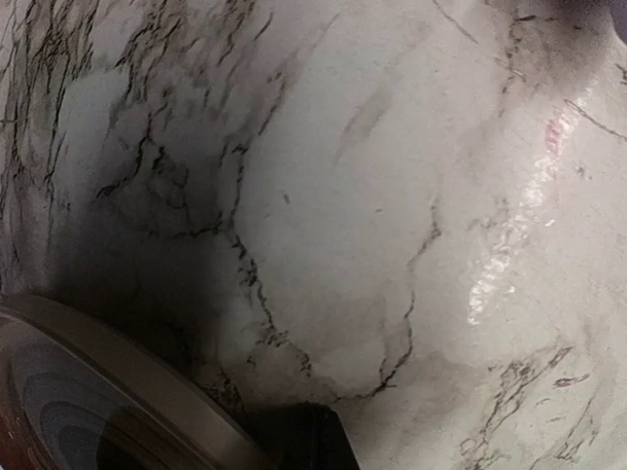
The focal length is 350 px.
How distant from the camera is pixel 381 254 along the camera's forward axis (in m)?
0.08

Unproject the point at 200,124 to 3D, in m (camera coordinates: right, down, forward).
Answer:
(-0.029, -0.028, 0.082)

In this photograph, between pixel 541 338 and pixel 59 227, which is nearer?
pixel 541 338

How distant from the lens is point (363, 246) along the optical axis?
81 millimetres

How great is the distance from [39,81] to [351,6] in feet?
0.35

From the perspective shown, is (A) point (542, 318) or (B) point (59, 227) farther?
(B) point (59, 227)

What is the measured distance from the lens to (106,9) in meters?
0.08

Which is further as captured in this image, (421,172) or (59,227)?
(59,227)

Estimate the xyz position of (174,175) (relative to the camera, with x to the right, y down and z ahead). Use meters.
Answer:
(-0.037, -0.016, 0.086)

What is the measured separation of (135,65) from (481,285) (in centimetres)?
10.9

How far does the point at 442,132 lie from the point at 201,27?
6.6 cm

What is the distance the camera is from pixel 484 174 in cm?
7.2

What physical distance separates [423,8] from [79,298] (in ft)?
0.44

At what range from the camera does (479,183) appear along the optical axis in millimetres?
73

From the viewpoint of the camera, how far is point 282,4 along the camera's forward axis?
0.237 ft

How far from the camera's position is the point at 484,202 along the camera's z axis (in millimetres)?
74

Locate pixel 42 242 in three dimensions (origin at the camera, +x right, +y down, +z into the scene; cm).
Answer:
(-9.9, 0.2, 10.0)

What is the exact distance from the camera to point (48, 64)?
87 millimetres

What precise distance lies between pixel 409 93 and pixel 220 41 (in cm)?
4.8

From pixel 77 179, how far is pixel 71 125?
1.8cm

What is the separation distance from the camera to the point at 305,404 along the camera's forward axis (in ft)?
0.30
